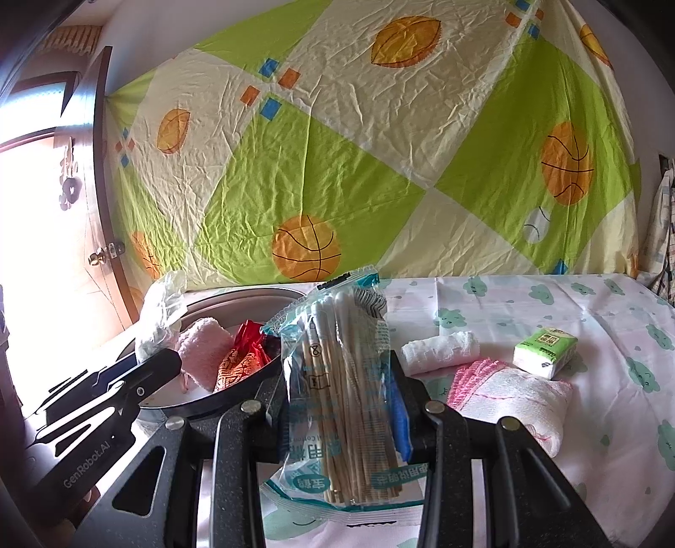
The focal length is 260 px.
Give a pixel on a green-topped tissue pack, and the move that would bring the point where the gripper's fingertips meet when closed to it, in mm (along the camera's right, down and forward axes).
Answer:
[544,352], offset (189, 22, 51)

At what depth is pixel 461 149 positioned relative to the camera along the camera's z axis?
0.35 meters

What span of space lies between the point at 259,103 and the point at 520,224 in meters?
0.55

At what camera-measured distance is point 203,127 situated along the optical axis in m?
0.44

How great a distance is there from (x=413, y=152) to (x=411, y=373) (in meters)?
0.34

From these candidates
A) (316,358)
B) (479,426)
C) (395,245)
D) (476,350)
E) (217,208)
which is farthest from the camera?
(217,208)

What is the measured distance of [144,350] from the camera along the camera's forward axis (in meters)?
0.12

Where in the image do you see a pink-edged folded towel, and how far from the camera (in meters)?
(511, 396), 0.152 meters

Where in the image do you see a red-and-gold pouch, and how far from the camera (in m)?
(243, 361), 0.236 m

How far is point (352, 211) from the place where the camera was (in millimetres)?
449

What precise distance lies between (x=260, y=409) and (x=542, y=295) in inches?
17.19

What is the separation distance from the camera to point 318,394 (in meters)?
0.09

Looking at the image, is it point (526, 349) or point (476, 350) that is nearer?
point (526, 349)

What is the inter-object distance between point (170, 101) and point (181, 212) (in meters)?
0.32

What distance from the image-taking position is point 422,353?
0.779ft

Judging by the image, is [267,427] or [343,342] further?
[343,342]

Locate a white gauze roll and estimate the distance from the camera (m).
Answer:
(441, 352), 0.235 m

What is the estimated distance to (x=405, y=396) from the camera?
0.08 m

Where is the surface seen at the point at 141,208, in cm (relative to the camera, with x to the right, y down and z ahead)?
(-59.7, -24.6, 57.7)

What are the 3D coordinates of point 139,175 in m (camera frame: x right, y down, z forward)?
(-0.599, -0.340, 0.539)

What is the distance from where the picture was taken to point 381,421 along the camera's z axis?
8.8 centimetres
